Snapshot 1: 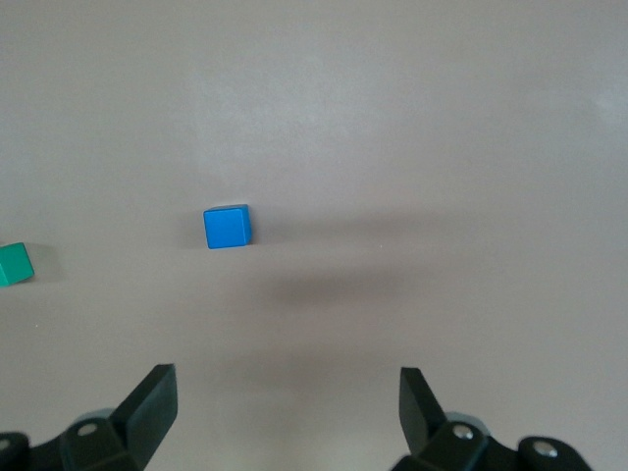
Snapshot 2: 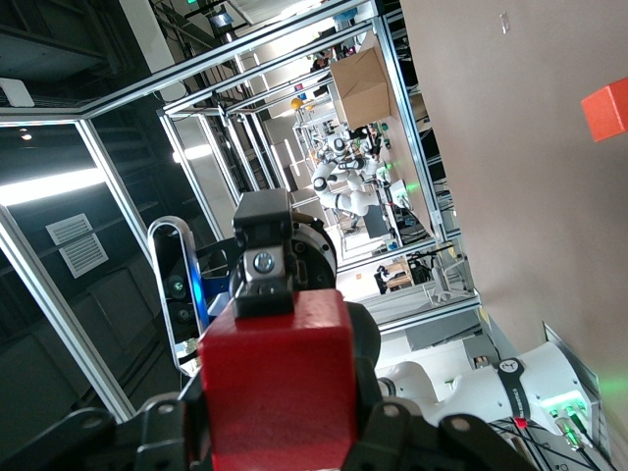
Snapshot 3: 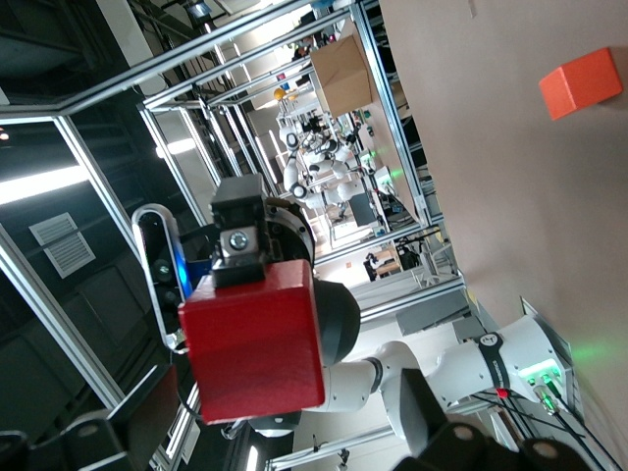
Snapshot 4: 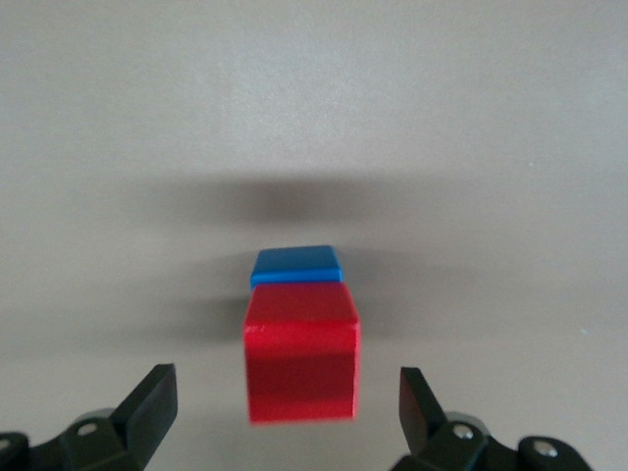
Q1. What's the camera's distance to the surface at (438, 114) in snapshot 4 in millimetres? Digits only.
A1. 234

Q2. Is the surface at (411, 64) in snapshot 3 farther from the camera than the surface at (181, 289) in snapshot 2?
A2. yes

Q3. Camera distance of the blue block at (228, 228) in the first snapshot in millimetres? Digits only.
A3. 483

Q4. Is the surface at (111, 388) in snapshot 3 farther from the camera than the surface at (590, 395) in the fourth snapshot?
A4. yes

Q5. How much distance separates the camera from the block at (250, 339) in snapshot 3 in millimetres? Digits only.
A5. 159

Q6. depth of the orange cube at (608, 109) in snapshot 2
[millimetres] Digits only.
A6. 374

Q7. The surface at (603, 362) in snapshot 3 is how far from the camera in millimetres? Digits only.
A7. 637

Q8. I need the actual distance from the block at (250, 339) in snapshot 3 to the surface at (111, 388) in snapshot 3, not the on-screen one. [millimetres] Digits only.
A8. 1186

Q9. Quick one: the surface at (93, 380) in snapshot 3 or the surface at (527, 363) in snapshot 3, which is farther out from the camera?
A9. surface at (93, 380) in snapshot 3

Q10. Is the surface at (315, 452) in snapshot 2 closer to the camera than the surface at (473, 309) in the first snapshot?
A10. yes

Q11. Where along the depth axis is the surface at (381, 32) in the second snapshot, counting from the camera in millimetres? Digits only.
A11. 1799

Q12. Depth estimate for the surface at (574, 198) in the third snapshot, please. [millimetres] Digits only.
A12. 544

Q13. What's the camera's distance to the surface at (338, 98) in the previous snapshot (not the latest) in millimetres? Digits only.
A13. 2179

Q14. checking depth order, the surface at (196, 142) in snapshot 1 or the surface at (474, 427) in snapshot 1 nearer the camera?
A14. surface at (474, 427) in snapshot 1

